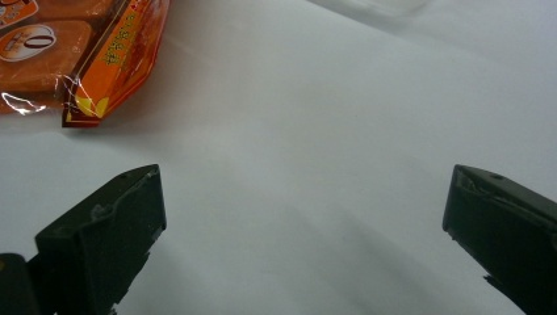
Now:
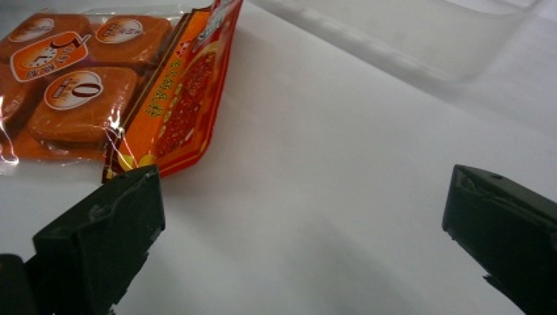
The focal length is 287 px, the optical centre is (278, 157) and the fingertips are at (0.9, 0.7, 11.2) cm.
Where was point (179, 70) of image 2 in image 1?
[134, 23]
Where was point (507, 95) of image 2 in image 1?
[449, 24]
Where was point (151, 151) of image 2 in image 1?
[109, 95]
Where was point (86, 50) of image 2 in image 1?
[36, 6]
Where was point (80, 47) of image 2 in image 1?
[30, 4]
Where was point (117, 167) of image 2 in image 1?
[76, 110]
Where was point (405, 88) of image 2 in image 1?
[354, 25]
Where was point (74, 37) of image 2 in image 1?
out of view
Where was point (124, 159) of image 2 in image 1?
[81, 103]
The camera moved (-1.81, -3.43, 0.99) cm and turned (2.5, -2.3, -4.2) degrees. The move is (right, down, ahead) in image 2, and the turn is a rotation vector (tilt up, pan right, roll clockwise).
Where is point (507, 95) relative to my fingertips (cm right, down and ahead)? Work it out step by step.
Same point in image 1: (449, 24)
Lens distortion: small
Without the rotation = (449, 24) rotated by (-2.5, 2.3, 4.2) degrees = (471, 49)
Parallax in y = 49 − 95 = -46 px
Pixels from centre = 49 − 157 = -108 px
Depth = (focal length × move down − pixels from centre × move ahead) / parallax = (287 × (-3.43) − (-108) × 0.99) / (-46) = (-984.41 − (-106.92)) / (-46) = -877.49 / (-46) = 19.1 cm
Right of the camera ≈ 15.5 cm
Down from the camera ≈ -4.2 cm
From the fingertips = (right, down, depth) − fingertips = (15.5, -4.2, 19.1) − (0.9, 0.7, 11.2) = (14.6, -4.9, 7.9) cm
Between the fingers? no
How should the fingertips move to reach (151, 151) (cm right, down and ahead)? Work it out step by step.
Same point in image 1: (109, 95)
Lens distortion: small
Without the rotation = (109, 95) rotated by (-2.5, 2.3, 4.2) degrees = (130, 98)
Parallax in y = 98 − 151 = -53 px
Pixels from centre = 98 − 157 = -59 px
Depth = (focal length × move down − pixels from centre × move ahead) / parallax = (287 × (-3.43) − (-59) × 0.99) / (-53) = (-984.41 − (-58.41)) / (-53) = -926 / (-53) = 17.5 cm
Right of the camera = (x − centre x) × depth / focal length = (151 − 278) × 17.5 / 287 = -7.7 cm
Down from the camera = (y − centre y) × depth / focal length = (151 − 157) × 17.5 / 287 = -0.4 cm
From the fingertips = (right, down, depth) − fingertips = (-7.7, -0.4, 17.5) − (0.9, 0.7, 11.2) = (-8.6, -1.1, 6.3) cm
Between the fingers? no
